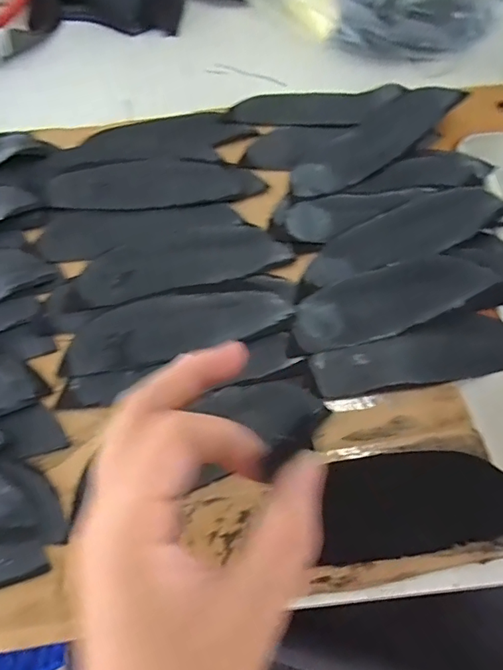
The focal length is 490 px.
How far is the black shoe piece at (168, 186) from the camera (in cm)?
36.5
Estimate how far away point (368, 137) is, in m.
0.362
